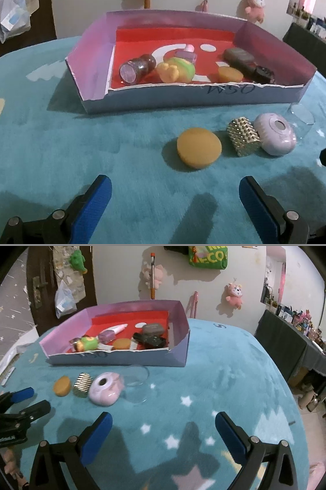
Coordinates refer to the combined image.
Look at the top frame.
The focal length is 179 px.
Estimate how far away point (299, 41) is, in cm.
100.9
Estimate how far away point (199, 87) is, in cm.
16.6
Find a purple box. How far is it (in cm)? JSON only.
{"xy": [95, 72], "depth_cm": 21.4}
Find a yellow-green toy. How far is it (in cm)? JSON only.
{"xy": [176, 69], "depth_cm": 19.3}
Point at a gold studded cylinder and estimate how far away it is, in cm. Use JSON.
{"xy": [244, 136], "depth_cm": 15.2}
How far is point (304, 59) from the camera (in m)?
0.211
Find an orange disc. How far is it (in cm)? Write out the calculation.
Pixel: (199, 148)
Endpoints: (182, 132), (213, 162)
Apparent span = sqrt((213 - 182)^2 + (162 - 132)^2) = 43 px
True span: about 3.7 cm
Depth = focal length * true span / apparent span = 179 * 3.7 / 43 = 15.4 cm
